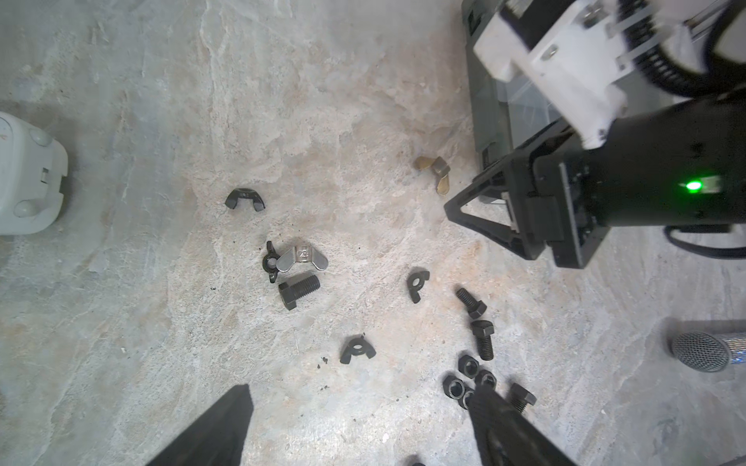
[request] Suppose the gripper extends 0.08 meters forward. Do the fingertips end up short of the point level with the small black wing nut located at (269, 262)?
[A] No
[B] Yes
[reply] B
[request] Hey, can you tell whether the gripper is left or right of the small black wing nut located at (269, 262) in this picture?
[A] left
[B] right
[reply] B
[request] Judging by the camera view, is the shiny silver wing nut located at (302, 258) farther away than 0.12 meters from the gripper's fingertips, straight-line?
[A] Yes
[B] No
[reply] A
